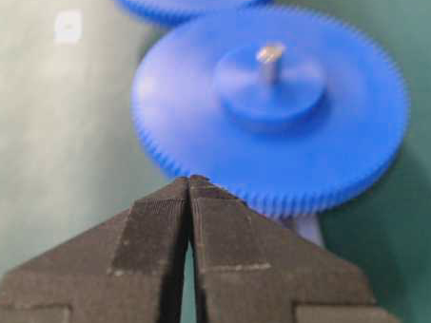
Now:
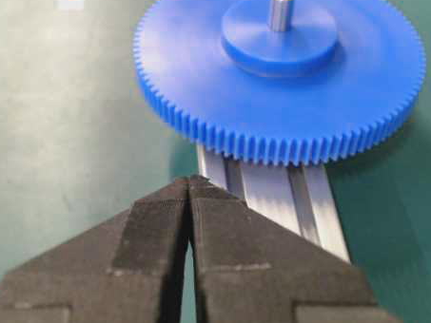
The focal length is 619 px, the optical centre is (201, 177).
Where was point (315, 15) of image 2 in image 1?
[303, 69]
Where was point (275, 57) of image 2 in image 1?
[264, 110]
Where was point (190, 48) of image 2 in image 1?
[185, 100]
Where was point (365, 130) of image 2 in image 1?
[350, 184]
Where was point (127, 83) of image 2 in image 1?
[125, 120]
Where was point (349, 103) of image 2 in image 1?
[335, 155]
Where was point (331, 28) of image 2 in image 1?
[318, 81]
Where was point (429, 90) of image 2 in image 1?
[412, 122]
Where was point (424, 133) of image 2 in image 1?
[407, 167]
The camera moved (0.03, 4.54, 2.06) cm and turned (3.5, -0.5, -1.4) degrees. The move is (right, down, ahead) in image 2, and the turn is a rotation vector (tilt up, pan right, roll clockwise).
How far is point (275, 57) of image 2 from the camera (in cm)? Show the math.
Same point in image 1: (264, 110)
Lens distortion: small
Without the rotation = (264, 110) rotated by (-3.5, 0.5, 1.4) degrees = (270, 150)
Disparity in y = 150 − 57 = 93 px
Pixels from centre = 150 − 177 = -27 px
Depth = (focal length × move down − pixels from centre × move ahead) ÷ disparity = (619 × 4.54 − (-27) × 2.06) ÷ 93 = (2810.26 − (-55.62)) ÷ 93 = 2865.88 ÷ 93 = 30.8 cm
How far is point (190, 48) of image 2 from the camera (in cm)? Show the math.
Same point in image 1: (185, 100)
Lens distortion: small
Without the rotation = (185, 100) rotated by (-3.5, 0.5, 1.4) degrees = (192, 138)
Disparity in y = 138 − 48 = 90 px
Pixels from centre = 138 − 177 = -39 px
Depth = (focal length × move down − pixels from centre × move ahead) ÷ disparity = (619 × 4.54 − (-39) × 2.06) ÷ 90 = (2810.26 − (-80.34)) ÷ 90 = 2890.6 ÷ 90 = 32.1 cm
